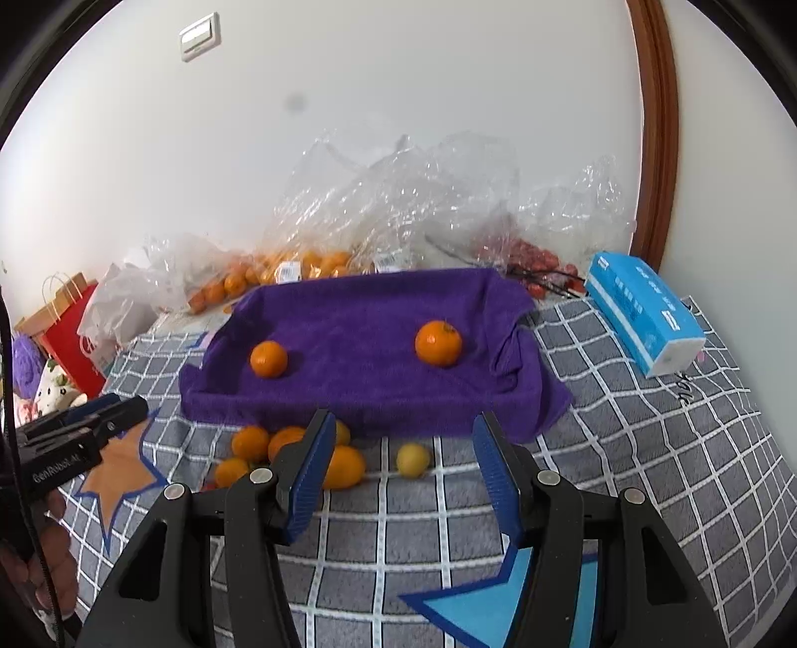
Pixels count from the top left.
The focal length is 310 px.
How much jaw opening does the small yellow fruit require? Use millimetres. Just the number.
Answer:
27
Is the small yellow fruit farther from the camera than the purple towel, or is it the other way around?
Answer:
purple towel
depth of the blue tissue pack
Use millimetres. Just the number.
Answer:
243
